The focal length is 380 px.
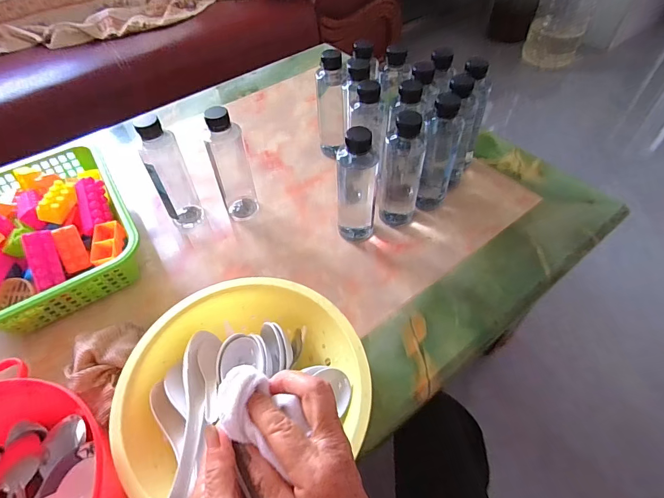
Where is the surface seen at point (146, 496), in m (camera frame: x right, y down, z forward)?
(-0.163, 0.217, 0.331)

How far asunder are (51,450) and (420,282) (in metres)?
0.46

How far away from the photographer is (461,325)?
494 mm

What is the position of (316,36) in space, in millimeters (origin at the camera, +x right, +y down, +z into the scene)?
(-56, -735, 1322)

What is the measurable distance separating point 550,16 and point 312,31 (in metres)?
1.04

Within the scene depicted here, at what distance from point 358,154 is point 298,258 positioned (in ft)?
0.59

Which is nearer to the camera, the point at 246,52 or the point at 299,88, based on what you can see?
the point at 299,88

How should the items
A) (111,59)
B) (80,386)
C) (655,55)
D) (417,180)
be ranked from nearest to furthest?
(80,386) < (417,180) < (111,59) < (655,55)

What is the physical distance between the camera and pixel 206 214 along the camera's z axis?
0.62m

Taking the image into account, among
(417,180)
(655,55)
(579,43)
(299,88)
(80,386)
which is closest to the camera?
(80,386)

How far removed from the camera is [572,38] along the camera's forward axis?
5.236 ft

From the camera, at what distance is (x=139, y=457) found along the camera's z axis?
0.36 meters

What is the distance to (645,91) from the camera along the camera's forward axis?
84.33 inches

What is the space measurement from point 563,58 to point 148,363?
1.96m

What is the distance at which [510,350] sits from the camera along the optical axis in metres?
0.92

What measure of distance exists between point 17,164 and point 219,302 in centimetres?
42.3

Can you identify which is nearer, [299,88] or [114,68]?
[299,88]

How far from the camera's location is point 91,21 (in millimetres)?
1157

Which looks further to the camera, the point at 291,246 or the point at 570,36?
the point at 570,36

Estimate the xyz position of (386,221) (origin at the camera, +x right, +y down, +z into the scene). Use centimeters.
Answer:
(8.3, -4.2, 58.9)

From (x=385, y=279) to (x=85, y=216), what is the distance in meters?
0.43

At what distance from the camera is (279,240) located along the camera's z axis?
587 millimetres

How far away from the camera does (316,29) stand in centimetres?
134.2
